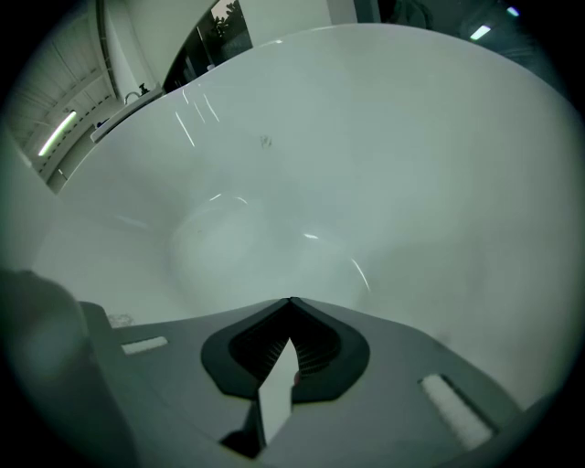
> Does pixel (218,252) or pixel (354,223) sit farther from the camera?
pixel (218,252)
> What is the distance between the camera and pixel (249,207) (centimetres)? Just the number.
45.1
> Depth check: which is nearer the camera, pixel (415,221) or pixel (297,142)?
pixel (415,221)
